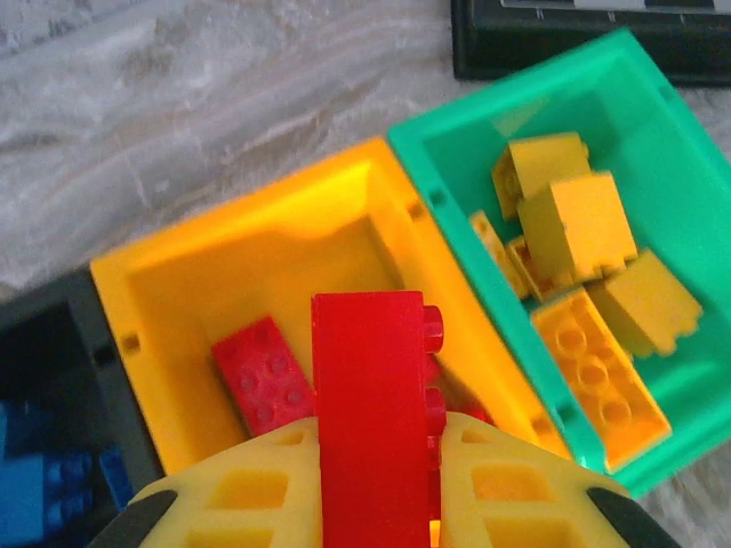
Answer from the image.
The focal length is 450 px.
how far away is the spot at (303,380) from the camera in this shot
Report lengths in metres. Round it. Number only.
0.21
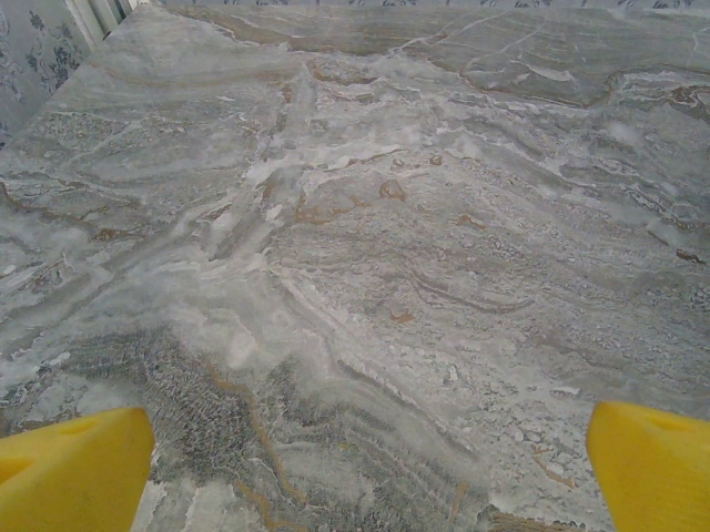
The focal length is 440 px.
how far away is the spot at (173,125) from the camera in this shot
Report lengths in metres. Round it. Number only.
0.27
